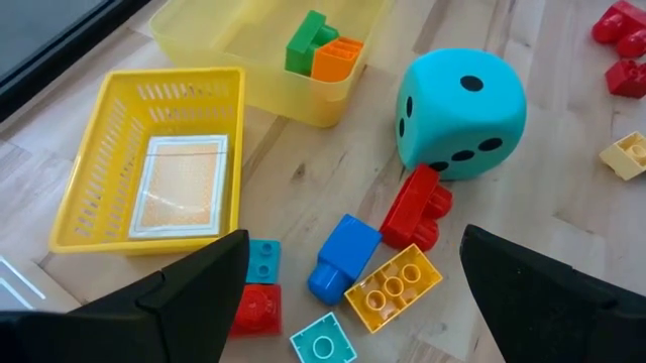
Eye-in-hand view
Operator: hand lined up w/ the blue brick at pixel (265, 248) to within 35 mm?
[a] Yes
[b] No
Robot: b
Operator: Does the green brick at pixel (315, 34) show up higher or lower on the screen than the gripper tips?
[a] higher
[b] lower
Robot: a
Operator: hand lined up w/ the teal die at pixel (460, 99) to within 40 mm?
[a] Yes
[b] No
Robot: b
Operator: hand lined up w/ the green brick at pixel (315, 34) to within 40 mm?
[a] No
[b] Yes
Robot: a
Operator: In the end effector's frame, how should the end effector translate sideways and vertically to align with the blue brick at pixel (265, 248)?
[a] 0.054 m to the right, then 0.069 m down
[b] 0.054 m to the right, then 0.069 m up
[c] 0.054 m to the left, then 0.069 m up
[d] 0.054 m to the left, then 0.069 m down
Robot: d
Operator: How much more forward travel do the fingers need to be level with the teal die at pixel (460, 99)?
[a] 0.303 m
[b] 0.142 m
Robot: b
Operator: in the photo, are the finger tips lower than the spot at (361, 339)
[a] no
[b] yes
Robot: a
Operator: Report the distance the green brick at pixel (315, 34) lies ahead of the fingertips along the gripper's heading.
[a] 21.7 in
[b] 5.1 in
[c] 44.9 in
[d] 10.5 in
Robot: d
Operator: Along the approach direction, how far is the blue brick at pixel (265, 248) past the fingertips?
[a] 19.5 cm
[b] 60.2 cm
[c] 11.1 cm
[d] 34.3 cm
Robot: c
